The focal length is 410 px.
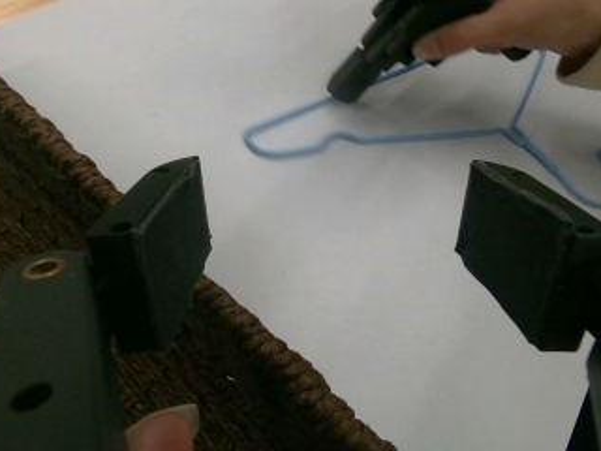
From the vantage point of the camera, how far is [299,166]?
295 millimetres

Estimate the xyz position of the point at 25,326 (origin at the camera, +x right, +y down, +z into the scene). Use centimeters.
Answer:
(-4.1, 1.5, 6.2)

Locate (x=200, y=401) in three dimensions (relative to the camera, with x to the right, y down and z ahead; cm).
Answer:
(-5.0, 8.8, 20.4)

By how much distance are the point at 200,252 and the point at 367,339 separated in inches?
6.02

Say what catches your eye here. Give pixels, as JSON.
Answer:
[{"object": "hanger", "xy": [421, 136]}]

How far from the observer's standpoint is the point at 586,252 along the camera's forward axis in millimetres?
73

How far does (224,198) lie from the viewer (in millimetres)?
273

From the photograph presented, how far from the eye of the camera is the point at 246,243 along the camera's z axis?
10.14 inches

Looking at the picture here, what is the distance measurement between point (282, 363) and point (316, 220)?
0.17 metres

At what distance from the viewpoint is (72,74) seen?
316 millimetres

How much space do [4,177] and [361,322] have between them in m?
0.24

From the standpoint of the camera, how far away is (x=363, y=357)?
0.23 metres

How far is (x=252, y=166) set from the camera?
0.951ft

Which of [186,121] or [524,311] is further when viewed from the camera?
[186,121]

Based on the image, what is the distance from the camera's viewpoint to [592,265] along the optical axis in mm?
74

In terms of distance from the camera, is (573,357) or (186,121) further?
(186,121)

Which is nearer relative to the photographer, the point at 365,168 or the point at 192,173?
the point at 192,173

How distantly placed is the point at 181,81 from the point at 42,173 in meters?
0.15
